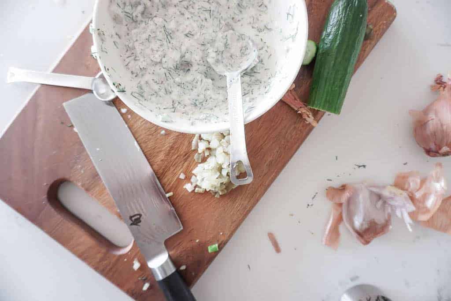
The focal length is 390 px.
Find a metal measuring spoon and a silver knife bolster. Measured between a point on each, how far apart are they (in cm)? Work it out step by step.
Metal measuring spoon: at (231, 67), depth ≈ 35.9 cm
Silver knife bolster: at (163, 269), depth ≈ 38.3 cm
Offset across the image ≈ 20.3 cm
Depth offset = 38.3 - 35.9 = 2.4 cm
Distance = sqrt(offset across the image^2 + depth offset^2) = sqrt(20.3^2 + 2.4^2) = 20.4 cm
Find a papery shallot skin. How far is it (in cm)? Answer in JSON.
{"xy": [355, 214], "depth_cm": 44.4}
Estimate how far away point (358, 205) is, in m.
0.44
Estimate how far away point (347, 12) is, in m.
0.37
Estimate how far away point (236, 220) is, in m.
0.41
